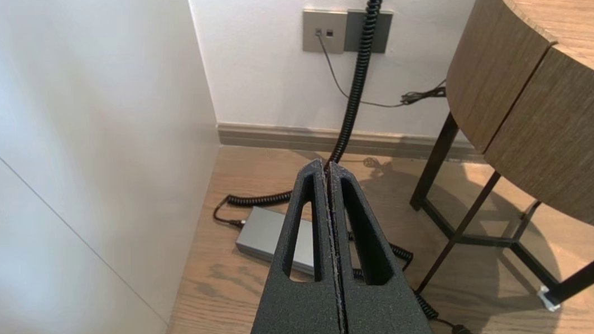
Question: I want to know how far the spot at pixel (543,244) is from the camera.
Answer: Roughly 81.0cm

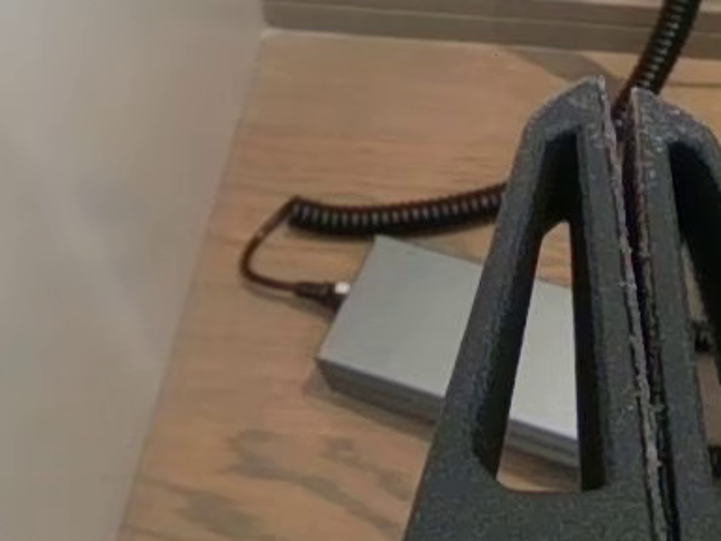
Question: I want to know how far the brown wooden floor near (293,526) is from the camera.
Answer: Roughly 79.2cm

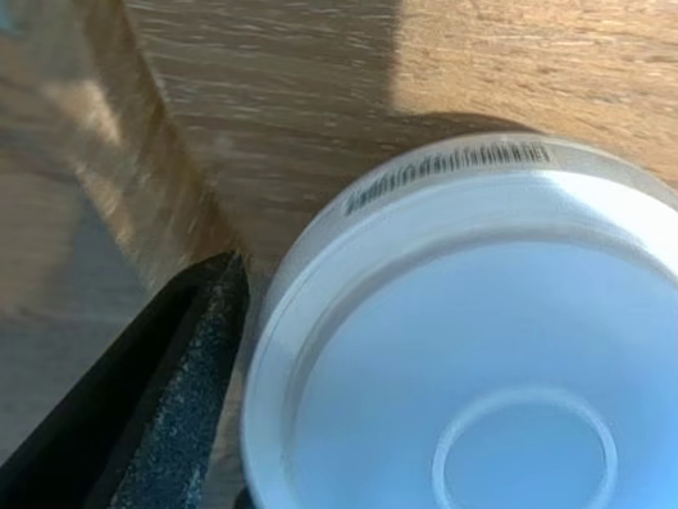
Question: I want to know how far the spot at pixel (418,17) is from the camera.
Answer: Roughly 16.9cm

